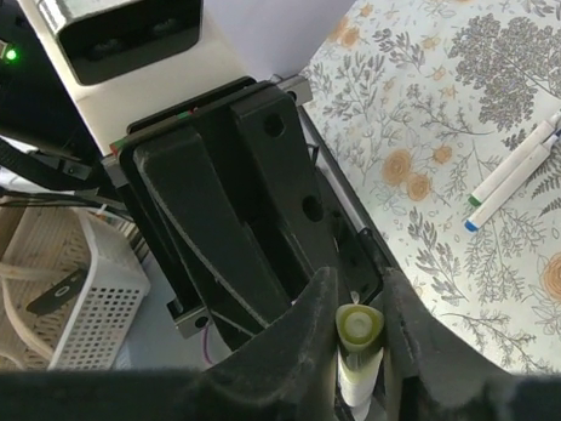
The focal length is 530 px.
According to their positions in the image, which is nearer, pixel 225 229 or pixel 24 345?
pixel 225 229

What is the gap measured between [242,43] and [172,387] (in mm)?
739

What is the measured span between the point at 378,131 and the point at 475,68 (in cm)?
12.6

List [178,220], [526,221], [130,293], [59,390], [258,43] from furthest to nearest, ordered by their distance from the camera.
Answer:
[130,293] → [258,43] → [526,221] → [178,220] → [59,390]

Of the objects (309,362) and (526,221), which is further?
(526,221)

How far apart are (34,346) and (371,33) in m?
0.619

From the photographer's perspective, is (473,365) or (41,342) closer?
(473,365)

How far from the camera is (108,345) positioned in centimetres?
86.0

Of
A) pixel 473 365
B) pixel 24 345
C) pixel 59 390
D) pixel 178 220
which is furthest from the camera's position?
pixel 24 345

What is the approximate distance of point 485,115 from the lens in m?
0.465

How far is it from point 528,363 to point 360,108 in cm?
34.6

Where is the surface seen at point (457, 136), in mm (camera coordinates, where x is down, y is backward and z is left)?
(-71, -483, -169)

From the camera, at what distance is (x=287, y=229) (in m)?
0.189

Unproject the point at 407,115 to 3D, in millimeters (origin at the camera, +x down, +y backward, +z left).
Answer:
(-100, -542, -135)

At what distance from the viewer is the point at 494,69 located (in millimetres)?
471

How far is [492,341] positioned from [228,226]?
298mm

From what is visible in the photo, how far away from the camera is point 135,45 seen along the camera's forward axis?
170mm

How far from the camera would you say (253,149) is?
0.601 ft

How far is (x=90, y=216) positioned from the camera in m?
0.886

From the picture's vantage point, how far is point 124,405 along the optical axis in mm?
35

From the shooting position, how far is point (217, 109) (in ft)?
0.610

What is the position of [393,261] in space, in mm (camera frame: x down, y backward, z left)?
(50, -502, -110)

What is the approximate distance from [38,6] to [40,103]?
0.093m
